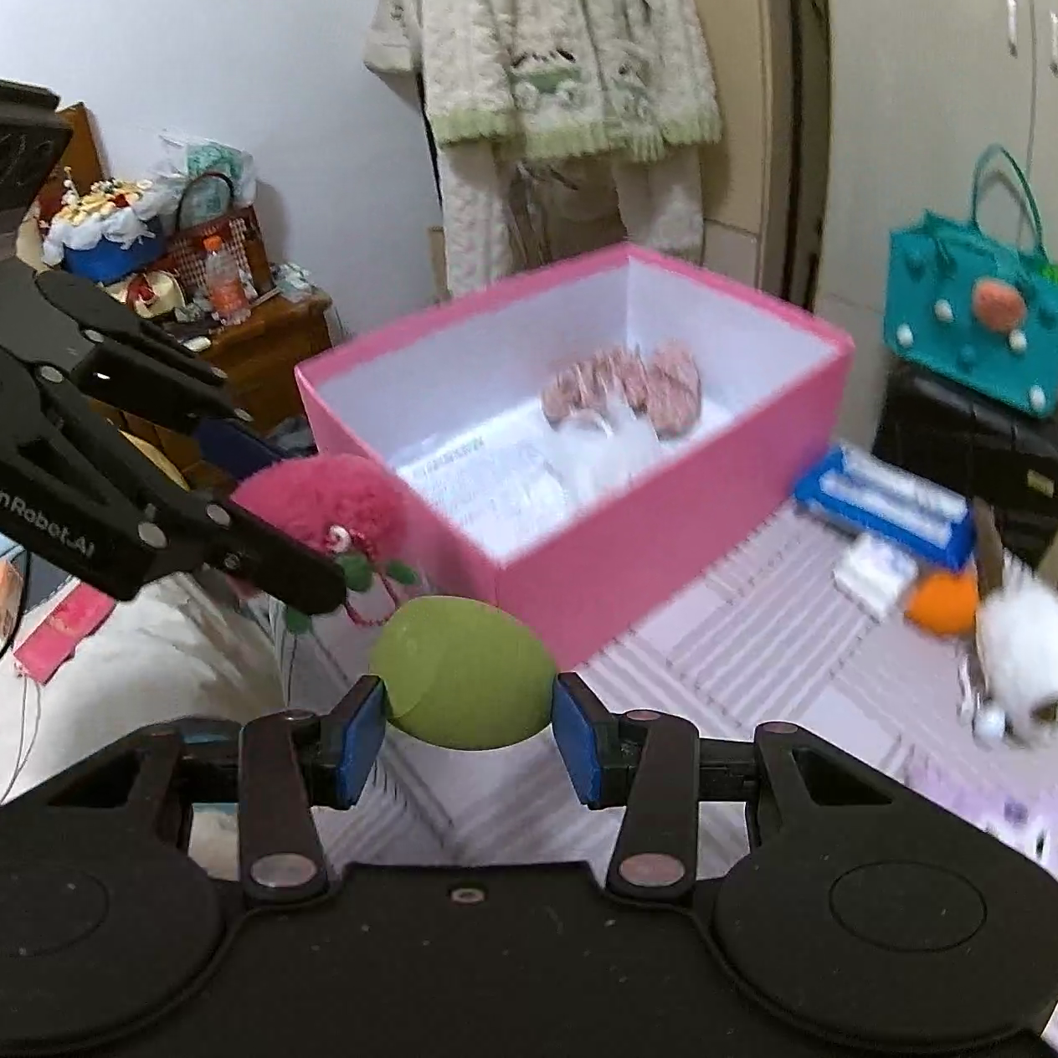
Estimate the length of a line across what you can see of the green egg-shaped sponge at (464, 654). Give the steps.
Real size ≈ 3.7 cm
Opposite edges: (452, 748), (472, 600)
Size in the image = √((472 − 452)² + (748 − 600)²) = 149 px
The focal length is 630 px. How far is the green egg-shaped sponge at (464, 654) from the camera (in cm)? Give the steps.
Depth = focal length × real size ÷ size in the image = 630 × 3.7 ÷ 149 = 15.6 cm
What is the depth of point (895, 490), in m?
0.320
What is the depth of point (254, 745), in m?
0.094
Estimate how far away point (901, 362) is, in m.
0.729
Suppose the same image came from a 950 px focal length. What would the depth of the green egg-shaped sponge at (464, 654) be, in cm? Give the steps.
Depth = focal length × real size ÷ size in the image = 950 × 3.7 ÷ 149 = 23.6 cm
